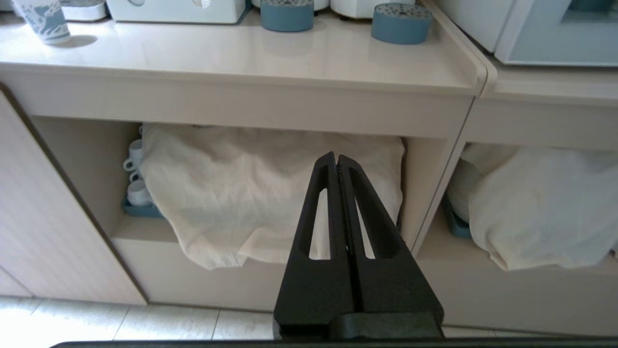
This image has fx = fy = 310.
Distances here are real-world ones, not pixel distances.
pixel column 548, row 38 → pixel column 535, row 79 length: 7 cm
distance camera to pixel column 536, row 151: 69 cm
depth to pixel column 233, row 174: 80 cm
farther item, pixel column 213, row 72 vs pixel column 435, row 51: pixel column 435, row 51
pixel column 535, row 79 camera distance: 53 cm
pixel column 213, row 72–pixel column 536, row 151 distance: 69 cm
